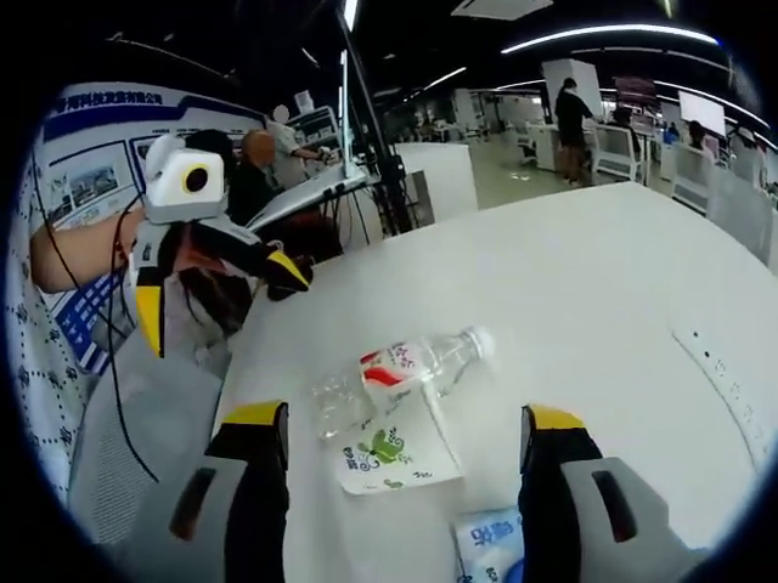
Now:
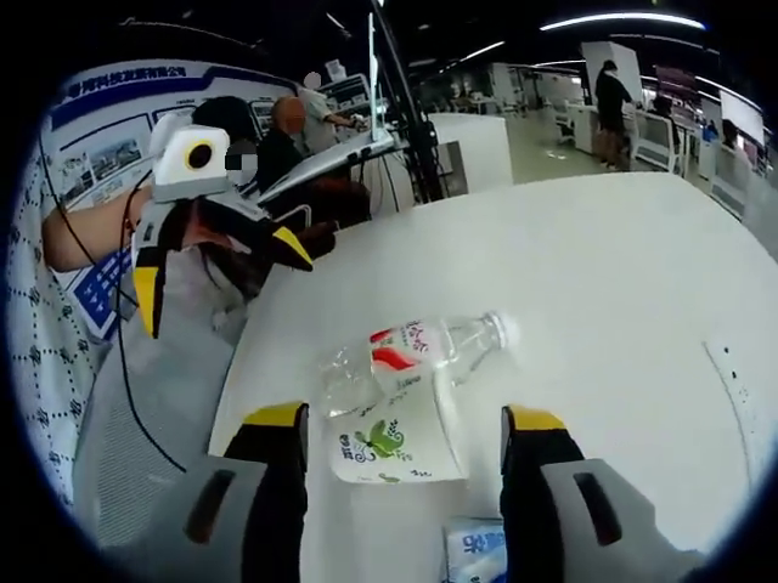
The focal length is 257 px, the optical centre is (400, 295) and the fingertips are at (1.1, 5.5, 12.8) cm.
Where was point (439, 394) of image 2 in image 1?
[430, 403]
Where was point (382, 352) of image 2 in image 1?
[373, 372]
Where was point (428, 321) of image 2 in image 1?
[411, 341]
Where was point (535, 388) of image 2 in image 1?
[516, 392]
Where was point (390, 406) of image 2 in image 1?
[387, 416]
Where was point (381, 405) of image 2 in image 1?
[378, 417]
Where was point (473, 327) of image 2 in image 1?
[452, 343]
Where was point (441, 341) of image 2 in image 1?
[424, 358]
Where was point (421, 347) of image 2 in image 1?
[408, 364]
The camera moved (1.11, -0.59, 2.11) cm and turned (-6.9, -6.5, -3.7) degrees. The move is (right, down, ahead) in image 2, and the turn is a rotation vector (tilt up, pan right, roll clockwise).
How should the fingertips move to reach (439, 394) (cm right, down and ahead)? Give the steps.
Match in image 1: (430, 403)
Lens distortion: too large to triangulate
Estimated depth ≈ 13.4 cm
Right of the camera ≈ 2.2 cm
Down from the camera ≈ 5.5 cm
From the fingertips = (right, down, depth) − fingertips = (2.2, 5.5, 13.4) − (1.1, 5.5, 12.8) = (1.1, 0.0, 0.6) cm
Between the fingers? maybe
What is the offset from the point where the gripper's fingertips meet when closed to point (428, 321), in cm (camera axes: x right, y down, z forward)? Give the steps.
Match in image 1: (411, 341)
Lens distortion: too large to triangulate
Estimated depth ≈ 19.6 cm
Right of the camera = (x − centre x) × depth ÷ focal length = (428 − 400) × 19.6 ÷ 257 = 2.1 cm
Down from the camera = (y − centre y) × depth ÷ focal length = (321 − 295) × 19.6 ÷ 257 = 2.0 cm
From the fingertips = (right, down, depth) − fingertips = (2.1, 2.0, 19.6) − (1.1, 5.5, 12.8) = (1.0, -3.5, 6.8) cm
Between the fingers? no
